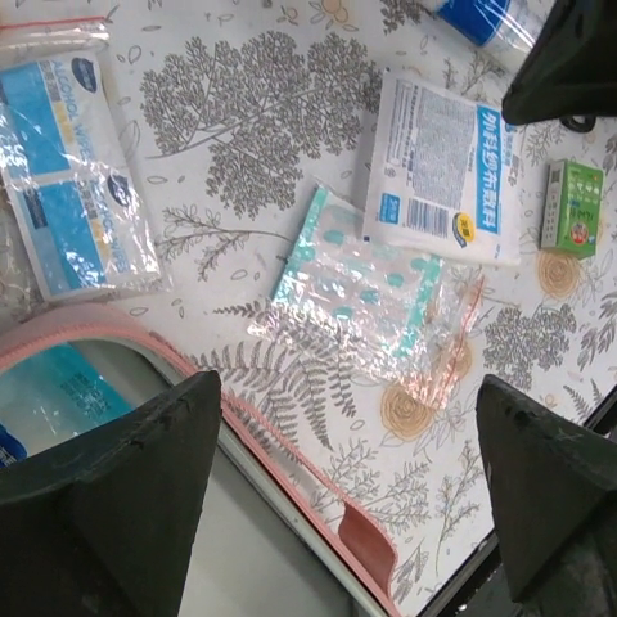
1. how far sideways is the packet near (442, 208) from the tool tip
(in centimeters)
Something like 5.3 centimeters to the right.
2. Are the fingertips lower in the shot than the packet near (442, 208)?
Yes.
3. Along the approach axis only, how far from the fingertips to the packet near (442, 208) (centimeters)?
Estimated 16.6 centimeters.
